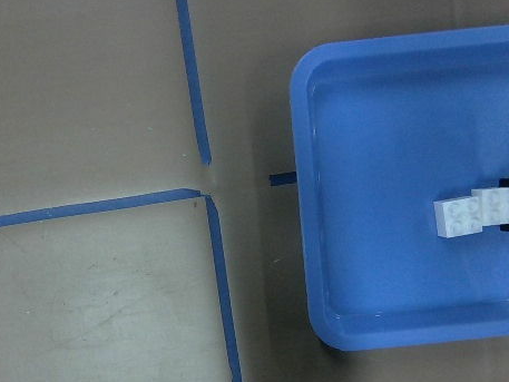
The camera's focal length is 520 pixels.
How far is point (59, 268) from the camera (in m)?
0.484
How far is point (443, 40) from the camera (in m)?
0.431
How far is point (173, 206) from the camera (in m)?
0.478
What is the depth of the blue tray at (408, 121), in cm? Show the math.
Physical size ≈ 26.5 cm
Edges: (424, 35), (450, 340)
Size in pixels = sqrt((450 - 424)^2 + (340 - 35)^2) = 306 px
Distance from the camera = focal length * physical size / size in pixels = 520 * 26.5 / 306 = 45.0 cm
